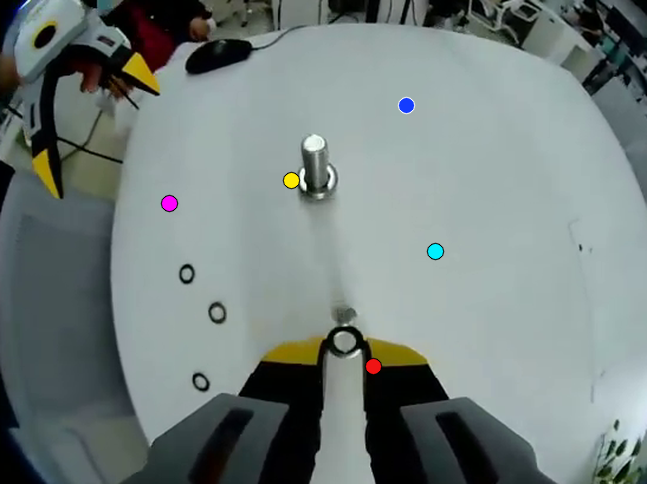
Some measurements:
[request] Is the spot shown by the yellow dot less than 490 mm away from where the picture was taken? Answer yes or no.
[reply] Yes
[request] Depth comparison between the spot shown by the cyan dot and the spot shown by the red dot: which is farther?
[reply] The spot shown by the cyan dot
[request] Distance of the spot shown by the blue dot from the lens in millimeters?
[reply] 260 mm
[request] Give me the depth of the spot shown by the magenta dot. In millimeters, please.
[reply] 230 mm
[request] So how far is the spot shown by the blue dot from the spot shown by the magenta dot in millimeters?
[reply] 293 mm
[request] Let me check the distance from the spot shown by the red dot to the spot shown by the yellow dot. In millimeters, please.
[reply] 189 mm
